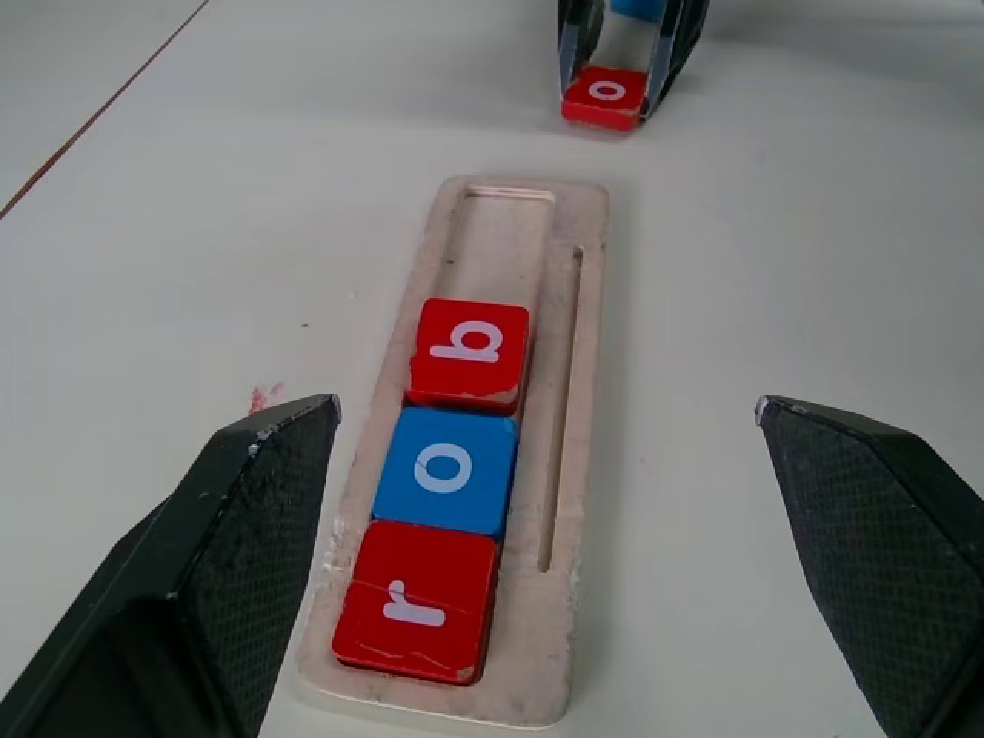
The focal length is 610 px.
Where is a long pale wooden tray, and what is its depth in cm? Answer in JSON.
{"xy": [517, 242], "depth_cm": 19.8}
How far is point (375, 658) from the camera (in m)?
0.13
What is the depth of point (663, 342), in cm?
17.5
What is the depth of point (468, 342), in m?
0.17
